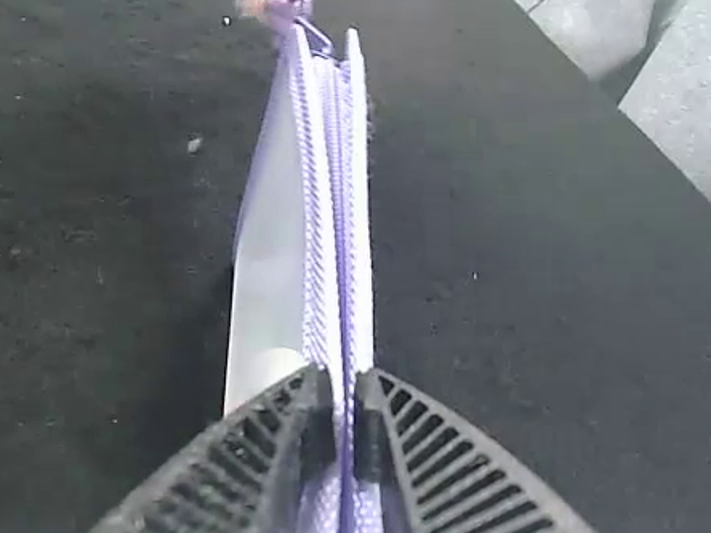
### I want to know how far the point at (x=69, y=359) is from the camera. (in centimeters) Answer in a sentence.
The point at (x=69, y=359) sits 25.3 cm from the camera.

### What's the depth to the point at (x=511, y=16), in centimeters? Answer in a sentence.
From the viewpoint of this photo, the point at (x=511, y=16) is 53.0 cm away.

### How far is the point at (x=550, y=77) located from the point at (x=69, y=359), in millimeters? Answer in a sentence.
The straight-line distance between the point at (x=550, y=77) and the point at (x=69, y=359) is 371 mm.

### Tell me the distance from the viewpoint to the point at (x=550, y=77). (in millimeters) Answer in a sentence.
Along the camera's viewing axis, the point at (x=550, y=77) is 493 mm out.

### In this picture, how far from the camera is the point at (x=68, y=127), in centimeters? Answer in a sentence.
Looking through the camera, the point at (x=68, y=127) is about 31.9 cm away.

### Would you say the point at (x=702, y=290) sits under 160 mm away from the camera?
No

